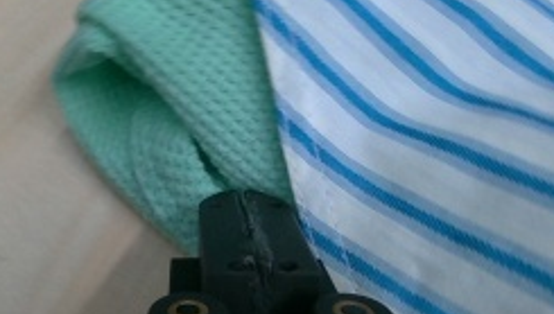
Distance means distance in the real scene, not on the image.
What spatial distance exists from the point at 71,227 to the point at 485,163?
90 mm

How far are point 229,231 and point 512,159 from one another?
58mm

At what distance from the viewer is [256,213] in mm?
91

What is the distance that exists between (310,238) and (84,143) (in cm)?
6.0

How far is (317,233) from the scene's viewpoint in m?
0.094

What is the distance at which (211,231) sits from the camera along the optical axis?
8.5 cm

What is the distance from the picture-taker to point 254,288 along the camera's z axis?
0.076 m

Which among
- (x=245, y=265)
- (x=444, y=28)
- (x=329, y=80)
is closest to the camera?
(x=245, y=265)

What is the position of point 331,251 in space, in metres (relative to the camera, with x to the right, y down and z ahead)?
(0.010, 0.018, 0.094)

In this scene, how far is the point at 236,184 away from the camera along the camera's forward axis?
9.5 centimetres

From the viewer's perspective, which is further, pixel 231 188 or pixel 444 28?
pixel 444 28

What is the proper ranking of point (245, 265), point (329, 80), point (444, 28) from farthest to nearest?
point (444, 28), point (329, 80), point (245, 265)

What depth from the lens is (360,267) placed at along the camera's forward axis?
0.096m

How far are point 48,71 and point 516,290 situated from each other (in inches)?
4.56

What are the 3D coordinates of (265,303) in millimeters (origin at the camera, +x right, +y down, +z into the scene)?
(-2, 23, 76)

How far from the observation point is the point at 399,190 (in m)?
0.101

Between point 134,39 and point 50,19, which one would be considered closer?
point 134,39

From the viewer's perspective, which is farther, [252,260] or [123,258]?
[123,258]

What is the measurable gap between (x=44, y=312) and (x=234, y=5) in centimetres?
8.1

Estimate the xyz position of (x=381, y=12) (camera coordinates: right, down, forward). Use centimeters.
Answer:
(2.2, -3.1, 11.5)

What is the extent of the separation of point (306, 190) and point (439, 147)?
29 millimetres

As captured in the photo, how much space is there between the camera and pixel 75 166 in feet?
0.374

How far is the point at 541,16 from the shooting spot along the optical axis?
0.441 feet
